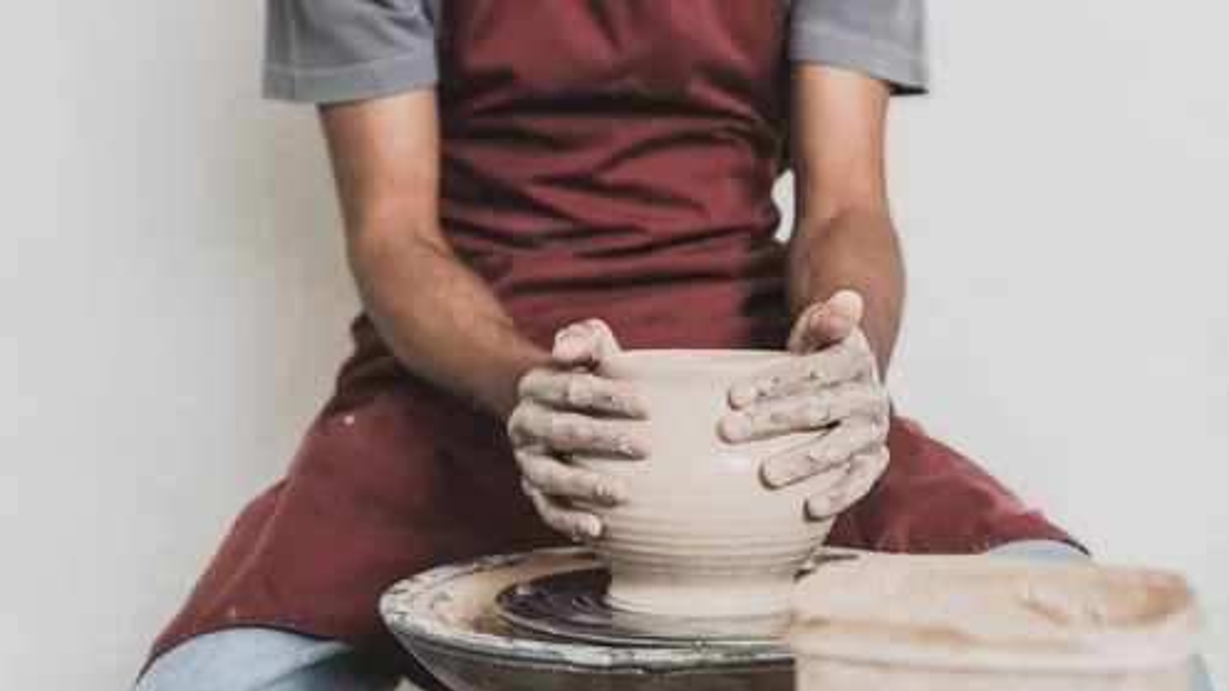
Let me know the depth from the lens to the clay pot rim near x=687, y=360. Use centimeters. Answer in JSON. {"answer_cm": 159}
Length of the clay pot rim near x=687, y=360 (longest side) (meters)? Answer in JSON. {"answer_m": 0.11}
